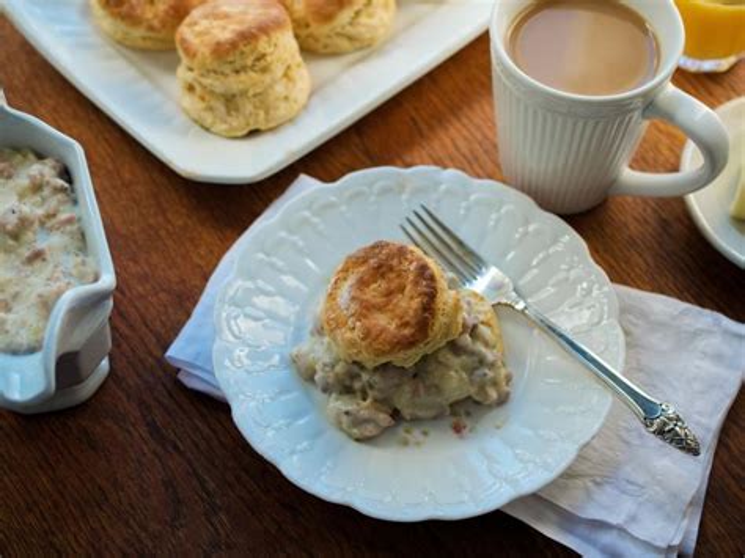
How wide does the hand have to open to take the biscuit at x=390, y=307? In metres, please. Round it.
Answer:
0.06 m
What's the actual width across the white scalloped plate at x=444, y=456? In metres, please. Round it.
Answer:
0.20 m
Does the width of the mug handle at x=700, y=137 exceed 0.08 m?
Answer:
no
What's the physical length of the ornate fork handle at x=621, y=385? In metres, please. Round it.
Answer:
0.11 m
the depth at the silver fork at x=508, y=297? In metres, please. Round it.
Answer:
0.67 m
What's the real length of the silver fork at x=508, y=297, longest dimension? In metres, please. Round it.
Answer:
0.19 m
